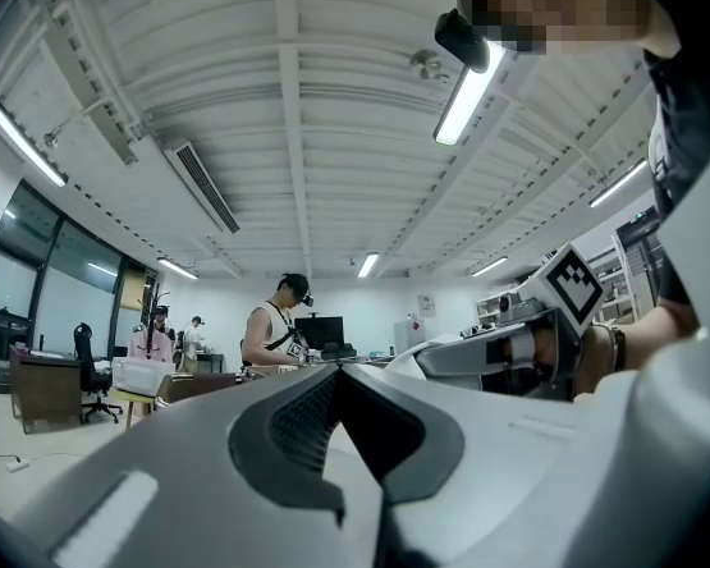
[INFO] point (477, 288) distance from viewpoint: 501.9 centimetres
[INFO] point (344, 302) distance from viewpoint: 445.1 centimetres
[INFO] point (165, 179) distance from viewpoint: 132.0 centimetres
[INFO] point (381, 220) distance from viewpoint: 291.7 centimetres
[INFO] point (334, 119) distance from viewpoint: 140.9 centimetres
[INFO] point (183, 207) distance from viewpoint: 173.6 centimetres
